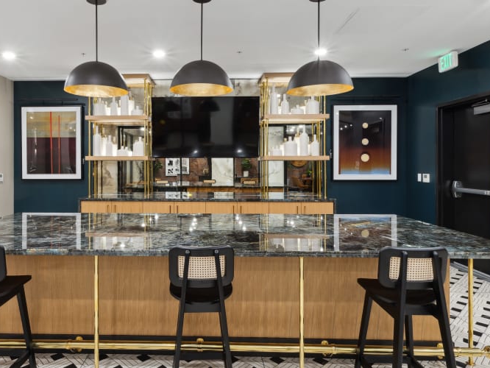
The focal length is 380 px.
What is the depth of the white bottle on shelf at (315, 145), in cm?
519.9
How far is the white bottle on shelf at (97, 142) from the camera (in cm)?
527.3
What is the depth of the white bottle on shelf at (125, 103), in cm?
520.7
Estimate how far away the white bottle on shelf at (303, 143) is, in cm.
527.0
